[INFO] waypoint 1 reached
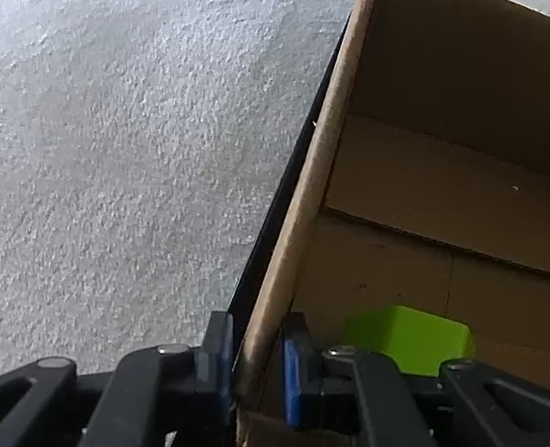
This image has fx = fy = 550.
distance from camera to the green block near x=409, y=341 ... 16.1 cm.
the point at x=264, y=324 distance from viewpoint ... 12.8 cm.
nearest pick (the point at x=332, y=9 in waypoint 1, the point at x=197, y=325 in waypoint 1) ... The point at x=197, y=325 in waypoint 1.
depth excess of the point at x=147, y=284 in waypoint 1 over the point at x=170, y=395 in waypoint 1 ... 13.4 cm.
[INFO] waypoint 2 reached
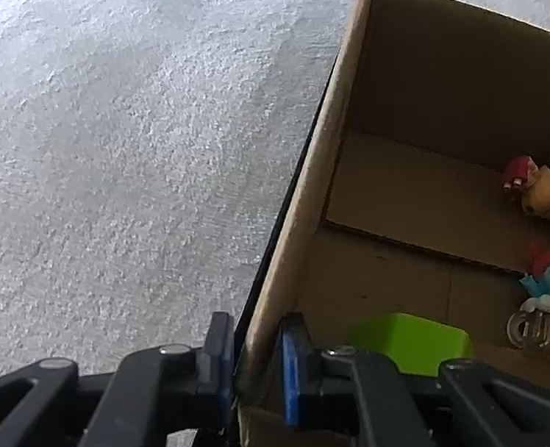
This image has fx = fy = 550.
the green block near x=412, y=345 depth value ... 16.3 cm.
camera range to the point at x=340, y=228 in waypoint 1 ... 23.4 cm.
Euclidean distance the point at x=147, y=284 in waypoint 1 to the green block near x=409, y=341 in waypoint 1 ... 11.6 cm.
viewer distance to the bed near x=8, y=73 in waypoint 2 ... 32.7 cm.
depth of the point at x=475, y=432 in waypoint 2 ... 7.5 cm.
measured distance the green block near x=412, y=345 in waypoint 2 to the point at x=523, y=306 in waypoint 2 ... 7.7 cm.
